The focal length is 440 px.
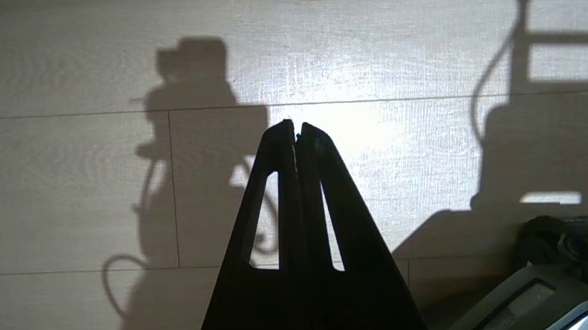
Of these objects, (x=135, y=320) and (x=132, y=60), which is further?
(x=135, y=320)

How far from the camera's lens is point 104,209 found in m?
0.535

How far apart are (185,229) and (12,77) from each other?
27.9 cm

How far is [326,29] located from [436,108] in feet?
0.534

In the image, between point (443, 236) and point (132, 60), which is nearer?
point (132, 60)

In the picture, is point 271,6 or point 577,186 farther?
point 577,186

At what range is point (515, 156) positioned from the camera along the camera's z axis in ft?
1.846

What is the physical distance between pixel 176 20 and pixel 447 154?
1.192 ft

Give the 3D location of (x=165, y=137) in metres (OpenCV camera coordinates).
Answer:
(-0.157, -0.033, 0.527)

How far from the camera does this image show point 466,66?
543 millimetres

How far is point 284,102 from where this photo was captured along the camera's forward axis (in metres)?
0.533

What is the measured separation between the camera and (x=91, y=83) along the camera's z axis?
511 mm

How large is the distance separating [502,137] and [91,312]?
0.562 metres

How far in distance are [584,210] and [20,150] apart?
0.702 m

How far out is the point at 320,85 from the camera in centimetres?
53.4

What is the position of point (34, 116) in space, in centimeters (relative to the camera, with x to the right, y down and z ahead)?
(-31.6, -5.9, 51.2)

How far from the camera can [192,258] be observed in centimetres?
55.1

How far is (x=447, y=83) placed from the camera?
54.4cm

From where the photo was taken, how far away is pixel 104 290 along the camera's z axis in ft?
1.811

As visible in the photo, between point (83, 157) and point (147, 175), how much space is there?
81 millimetres

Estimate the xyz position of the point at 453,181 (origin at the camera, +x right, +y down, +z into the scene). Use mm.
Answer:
(195, 20, 562)
